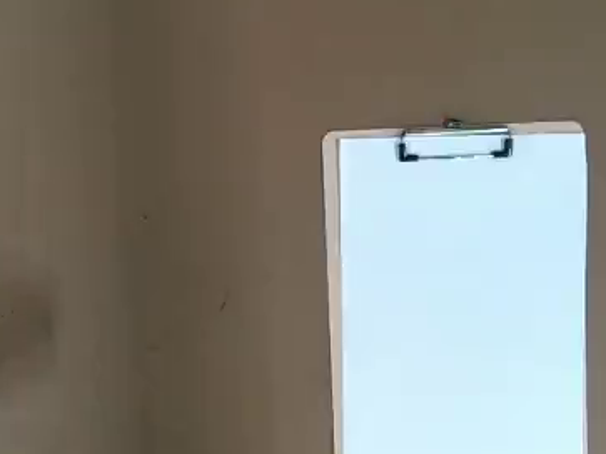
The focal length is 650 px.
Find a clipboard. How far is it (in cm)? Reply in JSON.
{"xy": [458, 219], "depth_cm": 55.9}
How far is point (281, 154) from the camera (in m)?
0.557
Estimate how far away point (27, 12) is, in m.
0.552
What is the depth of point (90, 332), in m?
0.566
